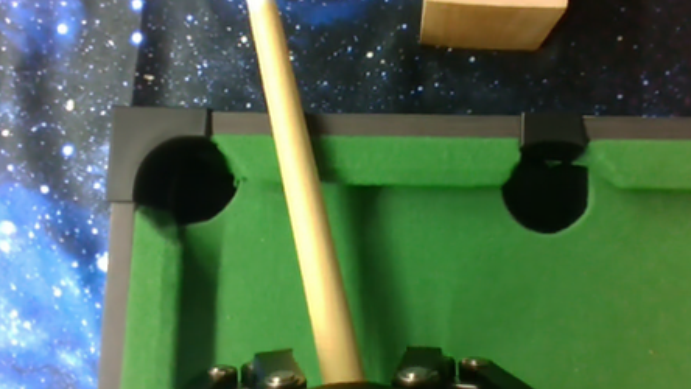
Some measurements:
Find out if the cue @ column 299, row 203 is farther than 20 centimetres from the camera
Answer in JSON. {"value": true}
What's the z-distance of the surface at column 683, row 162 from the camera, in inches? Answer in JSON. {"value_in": 10.3}
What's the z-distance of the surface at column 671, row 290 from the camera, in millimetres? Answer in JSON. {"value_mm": 274}
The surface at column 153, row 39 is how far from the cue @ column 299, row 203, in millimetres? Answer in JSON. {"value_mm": 146}
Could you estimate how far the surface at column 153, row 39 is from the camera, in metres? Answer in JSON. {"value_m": 0.349}
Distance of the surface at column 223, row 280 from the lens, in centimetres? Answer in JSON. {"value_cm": 28.3}
